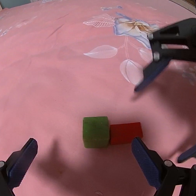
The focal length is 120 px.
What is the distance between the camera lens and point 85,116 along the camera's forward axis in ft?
0.521

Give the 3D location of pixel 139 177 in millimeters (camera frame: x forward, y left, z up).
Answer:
(113, -53, -93)

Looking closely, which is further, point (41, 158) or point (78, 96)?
point (78, 96)

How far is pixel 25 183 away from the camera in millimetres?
101

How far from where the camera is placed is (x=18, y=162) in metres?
0.062

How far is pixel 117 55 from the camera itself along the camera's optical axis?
218 millimetres

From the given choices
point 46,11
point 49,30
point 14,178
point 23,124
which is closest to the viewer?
point 14,178

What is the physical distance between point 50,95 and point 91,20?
274mm

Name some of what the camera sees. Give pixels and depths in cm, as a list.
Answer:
- pink floral bedspread (45, 75): 19.5 cm
- green cube (96, 132): 12.5 cm
- flat red block (126, 133): 13.3 cm

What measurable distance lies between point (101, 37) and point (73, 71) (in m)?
0.126

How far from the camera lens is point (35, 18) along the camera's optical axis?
0.381 meters

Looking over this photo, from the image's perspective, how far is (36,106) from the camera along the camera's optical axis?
0.162m

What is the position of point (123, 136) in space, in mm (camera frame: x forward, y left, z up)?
(131, -31, -44)

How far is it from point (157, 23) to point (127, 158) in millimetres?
480

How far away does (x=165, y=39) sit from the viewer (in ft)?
0.339

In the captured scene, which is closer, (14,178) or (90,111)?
(14,178)

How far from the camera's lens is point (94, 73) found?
196mm

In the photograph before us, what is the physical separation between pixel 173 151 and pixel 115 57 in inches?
7.38
